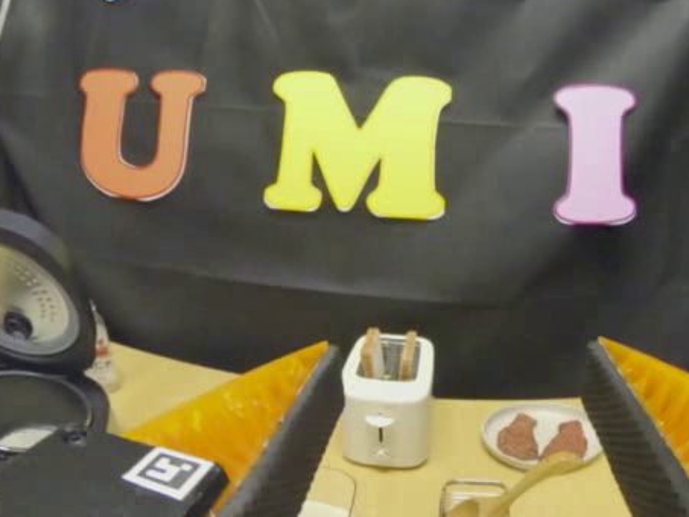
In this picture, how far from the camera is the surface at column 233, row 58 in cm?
~90.8 cm
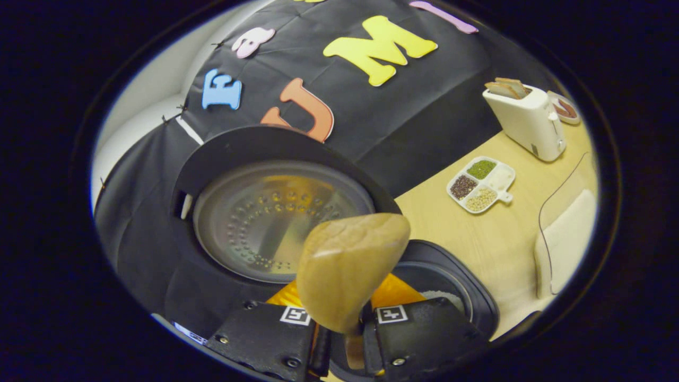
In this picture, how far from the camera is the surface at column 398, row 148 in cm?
~57.0 cm
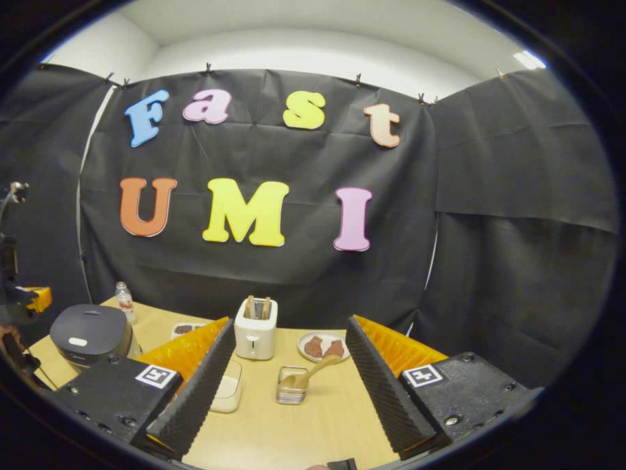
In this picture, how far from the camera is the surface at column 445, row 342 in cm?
~77.9 cm
